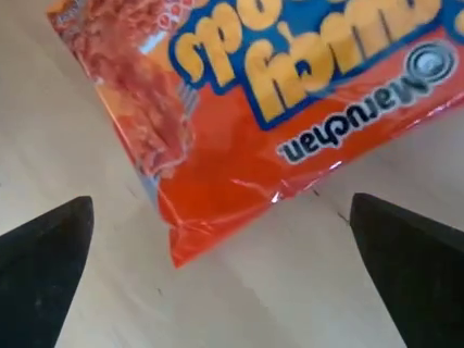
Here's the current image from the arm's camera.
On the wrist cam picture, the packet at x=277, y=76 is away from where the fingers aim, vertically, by 4.0 centimetres up.
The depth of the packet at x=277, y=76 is 10.6 centimetres.
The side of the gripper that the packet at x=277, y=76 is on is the right.
